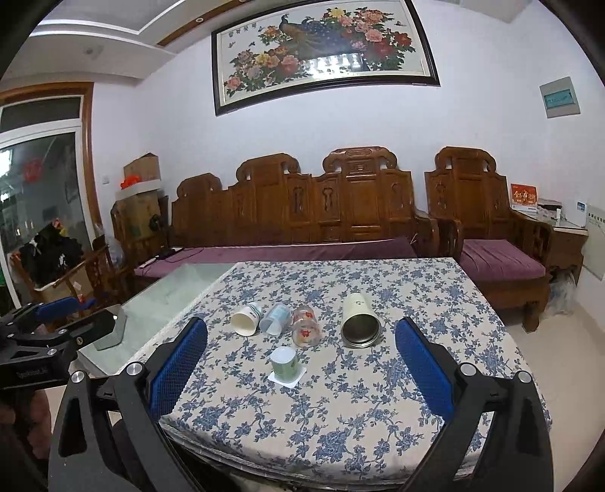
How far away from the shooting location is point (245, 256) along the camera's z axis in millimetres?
1552

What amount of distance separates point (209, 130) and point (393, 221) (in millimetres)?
1688

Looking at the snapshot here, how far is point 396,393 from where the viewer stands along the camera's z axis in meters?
0.35

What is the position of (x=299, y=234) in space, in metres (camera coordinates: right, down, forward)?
(-0.014, -0.147, 1.684)

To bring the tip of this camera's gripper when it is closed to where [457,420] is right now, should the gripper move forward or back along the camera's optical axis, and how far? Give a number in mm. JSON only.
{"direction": "back", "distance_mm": 85}

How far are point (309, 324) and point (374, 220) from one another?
3.879 ft

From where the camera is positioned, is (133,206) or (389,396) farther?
(133,206)

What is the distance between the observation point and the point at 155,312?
72.3cm

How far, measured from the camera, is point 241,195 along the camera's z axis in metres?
1.79

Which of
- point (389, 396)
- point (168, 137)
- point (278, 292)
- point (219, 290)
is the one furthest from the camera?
point (168, 137)

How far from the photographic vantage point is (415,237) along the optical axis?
4.221 ft

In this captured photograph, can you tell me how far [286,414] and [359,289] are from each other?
0.48 m

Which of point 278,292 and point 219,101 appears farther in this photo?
point 219,101

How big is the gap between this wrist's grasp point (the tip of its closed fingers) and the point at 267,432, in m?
0.32

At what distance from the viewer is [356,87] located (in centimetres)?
132.0

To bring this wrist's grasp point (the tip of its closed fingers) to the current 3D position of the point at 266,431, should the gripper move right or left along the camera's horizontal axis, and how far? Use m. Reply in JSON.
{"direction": "left", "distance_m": 0.059}

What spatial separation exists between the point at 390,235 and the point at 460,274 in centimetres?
81.4

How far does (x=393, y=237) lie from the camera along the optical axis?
148.7 cm

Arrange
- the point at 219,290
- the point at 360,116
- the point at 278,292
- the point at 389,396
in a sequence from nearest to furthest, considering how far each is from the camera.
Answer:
the point at 389,396, the point at 278,292, the point at 219,290, the point at 360,116

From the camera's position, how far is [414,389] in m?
0.34

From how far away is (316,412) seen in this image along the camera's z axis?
0.34 meters

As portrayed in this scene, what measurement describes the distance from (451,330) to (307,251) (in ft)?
3.55

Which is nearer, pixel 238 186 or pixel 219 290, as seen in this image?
pixel 219 290

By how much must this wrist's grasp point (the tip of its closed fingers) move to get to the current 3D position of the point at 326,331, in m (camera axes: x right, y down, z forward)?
(0.061, 0.154, 0.431)

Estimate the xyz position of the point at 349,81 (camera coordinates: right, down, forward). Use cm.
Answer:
(34.7, -125.0, 130.7)

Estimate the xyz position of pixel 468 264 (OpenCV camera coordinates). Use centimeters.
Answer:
(80.9, 4.4, 91.8)

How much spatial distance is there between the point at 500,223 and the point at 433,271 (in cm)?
107.2
